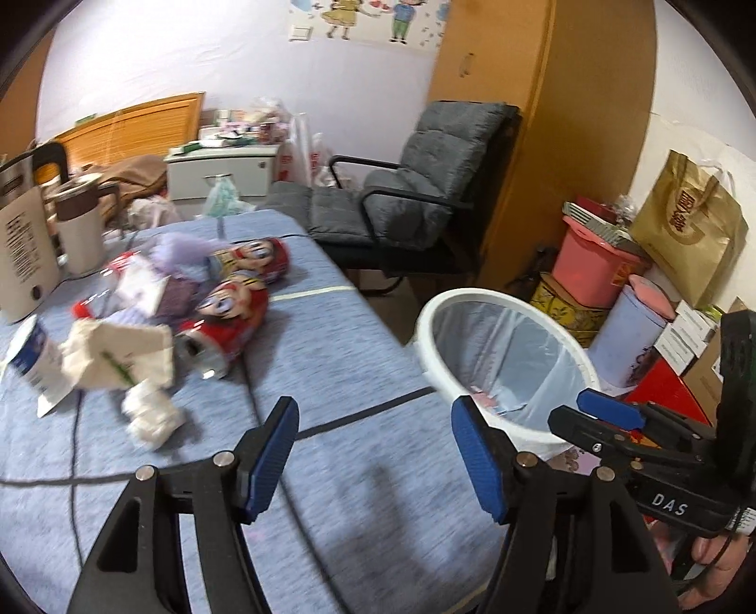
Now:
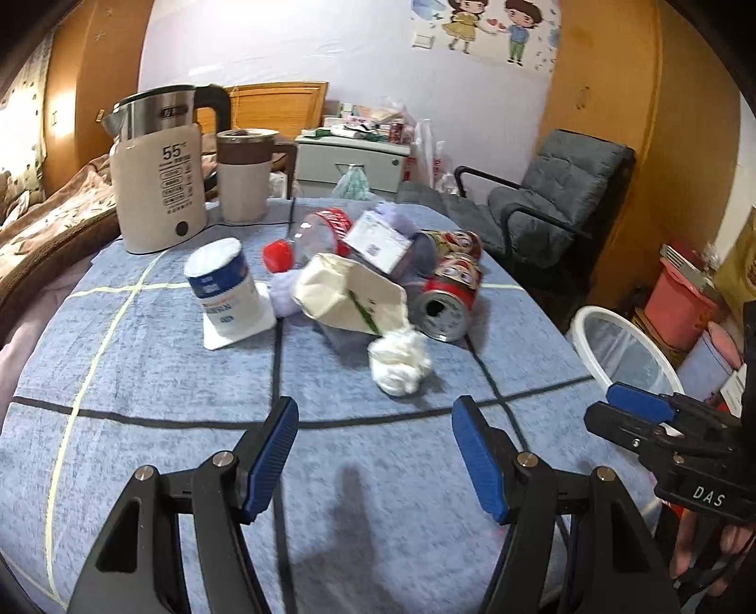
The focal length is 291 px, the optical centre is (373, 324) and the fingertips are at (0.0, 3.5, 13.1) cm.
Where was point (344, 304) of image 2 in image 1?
[94, 368]
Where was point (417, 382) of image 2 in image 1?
[165, 435]
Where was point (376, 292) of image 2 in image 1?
[130, 345]
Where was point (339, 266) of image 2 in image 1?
[85, 332]
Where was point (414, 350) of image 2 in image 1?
[146, 406]
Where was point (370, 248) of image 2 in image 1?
[138, 293]
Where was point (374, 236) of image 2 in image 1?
[140, 280]
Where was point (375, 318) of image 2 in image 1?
[134, 371]
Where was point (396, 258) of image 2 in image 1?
[155, 300]
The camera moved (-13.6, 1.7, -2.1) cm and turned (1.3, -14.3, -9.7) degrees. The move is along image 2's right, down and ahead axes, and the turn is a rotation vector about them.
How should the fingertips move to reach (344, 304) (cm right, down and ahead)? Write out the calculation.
Same point in image 1: (94, 368)
Lens distortion: too large to triangulate
Depth ≈ 18.9 cm
Right of the camera = (x - centre x) * depth / focal length = (344 - 373) * 18.9 / 291 = -1.9 cm
Down from the camera = (y - centre y) * depth / focal length = (304 - 324) * 18.9 / 291 = -1.3 cm
Offset = (right, down, depth) - fingertips = (-1.9, -1.3, 18.9) - (0.0, 3.5, 13.1) = (-1.9, -4.8, 5.8) cm
Is that point where the fingertips would close? no
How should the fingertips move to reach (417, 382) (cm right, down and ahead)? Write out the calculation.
Same point in image 1: (165, 435)
Lens distortion: too large to triangulate
Depth ≈ 18.9 cm
Right of the camera = (x - centre x) * depth / focal length = (417 - 373) * 18.9 / 291 = 2.9 cm
Down from the camera = (y - centre y) * depth / focal length = (382 - 324) * 18.9 / 291 = 3.8 cm
Offset = (right, down, depth) - fingertips = (2.9, 3.8, 18.9) - (0.0, 3.5, 13.1) = (2.9, 0.3, 5.8) cm
Is that point where the fingertips would close? no
